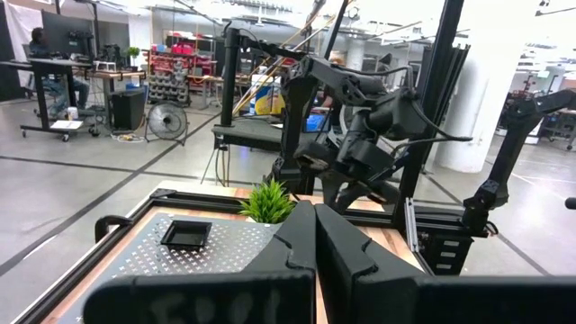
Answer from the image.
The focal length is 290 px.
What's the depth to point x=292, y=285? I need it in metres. around 0.037 metres
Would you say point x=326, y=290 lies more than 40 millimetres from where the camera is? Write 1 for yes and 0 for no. 1
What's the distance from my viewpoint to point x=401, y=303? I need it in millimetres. around 43 millimetres
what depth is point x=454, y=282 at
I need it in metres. around 0.037 metres
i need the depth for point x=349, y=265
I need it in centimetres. around 6.5 centimetres
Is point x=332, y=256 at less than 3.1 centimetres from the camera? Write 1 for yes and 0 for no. 0
